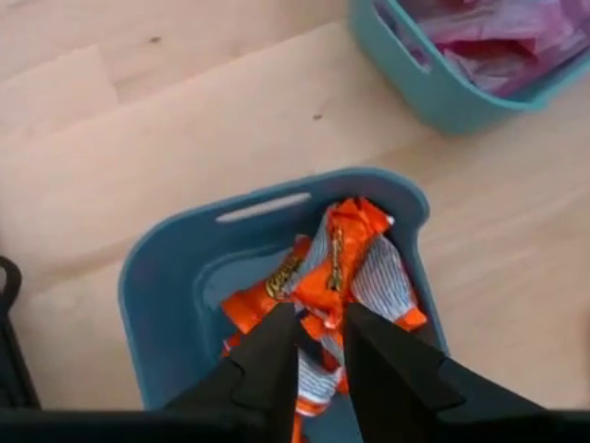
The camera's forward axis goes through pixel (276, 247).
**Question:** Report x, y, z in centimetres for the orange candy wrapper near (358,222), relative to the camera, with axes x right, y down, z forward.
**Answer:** (4.2, -1.3, 22.3)

